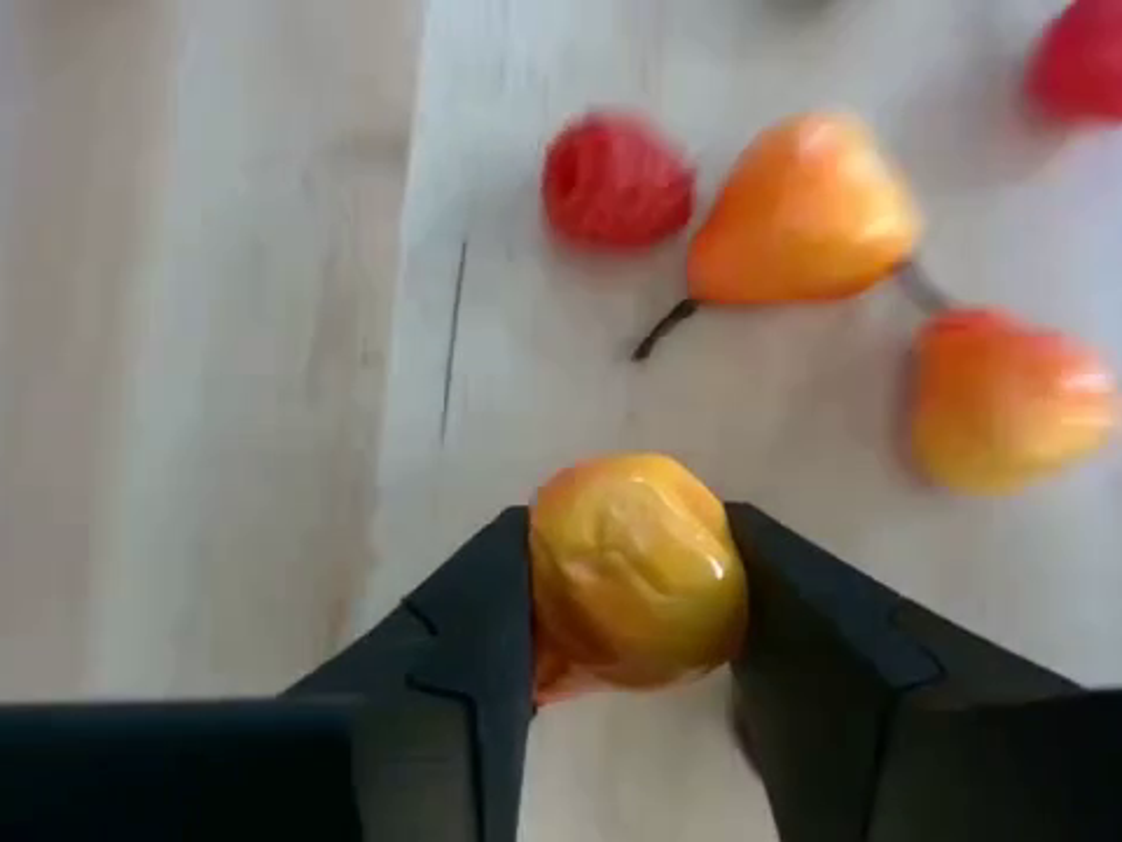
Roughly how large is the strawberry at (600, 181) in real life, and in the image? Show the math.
Actual size ≈ 2.5 cm
Edges: (543, 181), (693, 181)
Size in pixels = 693 − 543 = 150 px
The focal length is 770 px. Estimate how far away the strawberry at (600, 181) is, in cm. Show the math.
Distance = focal length × actual size ÷ size in pixels = 770 × 2.5 ÷ 150 = 12.8 cm
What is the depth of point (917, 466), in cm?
14.3
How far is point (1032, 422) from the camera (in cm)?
11.7
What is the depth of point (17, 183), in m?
0.13
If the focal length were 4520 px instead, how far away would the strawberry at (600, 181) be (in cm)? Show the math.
Distance = focal length × actual size ÷ size in pixels = 4520 × 2.5 ÷ 150 = 75.3 cm
